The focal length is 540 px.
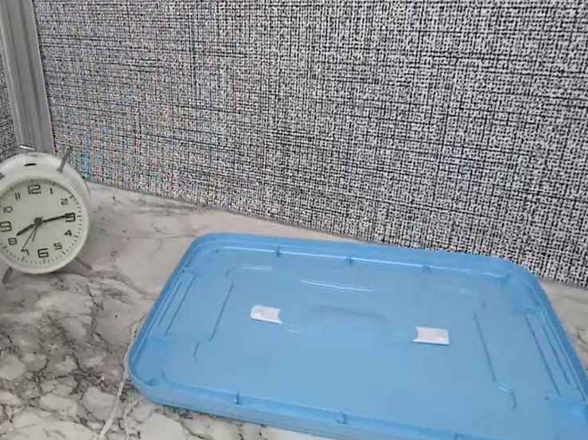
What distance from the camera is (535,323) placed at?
1.620 feet

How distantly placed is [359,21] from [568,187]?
262 mm

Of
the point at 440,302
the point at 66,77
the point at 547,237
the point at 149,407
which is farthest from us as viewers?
the point at 66,77

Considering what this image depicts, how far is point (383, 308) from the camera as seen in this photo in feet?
1.65

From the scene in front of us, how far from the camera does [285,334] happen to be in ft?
1.51

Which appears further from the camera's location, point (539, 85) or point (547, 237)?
point (547, 237)

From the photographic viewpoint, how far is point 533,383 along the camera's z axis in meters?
0.43

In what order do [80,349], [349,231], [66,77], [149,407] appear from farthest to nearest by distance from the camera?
[66,77] → [349,231] → [80,349] → [149,407]

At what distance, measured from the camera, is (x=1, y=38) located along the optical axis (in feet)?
2.43

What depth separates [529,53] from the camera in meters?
0.56

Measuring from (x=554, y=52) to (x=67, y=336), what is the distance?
512 millimetres

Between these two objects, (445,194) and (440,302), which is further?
(445,194)

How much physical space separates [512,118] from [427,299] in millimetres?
199

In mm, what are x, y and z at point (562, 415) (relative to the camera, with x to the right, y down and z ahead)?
(177, 126, 403)

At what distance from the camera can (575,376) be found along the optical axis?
0.43 m

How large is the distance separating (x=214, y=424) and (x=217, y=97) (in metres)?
0.43

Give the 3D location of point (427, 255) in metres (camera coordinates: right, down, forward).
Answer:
(0.128, 0.034, 0.575)

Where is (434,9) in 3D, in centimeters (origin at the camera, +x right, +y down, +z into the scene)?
(13.3, -19.7, 57.4)

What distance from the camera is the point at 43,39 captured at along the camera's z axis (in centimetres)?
76.0

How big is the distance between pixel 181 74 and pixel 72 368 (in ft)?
1.37

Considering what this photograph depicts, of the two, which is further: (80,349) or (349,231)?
(349,231)

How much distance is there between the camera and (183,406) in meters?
0.38

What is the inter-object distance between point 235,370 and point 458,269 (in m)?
0.26
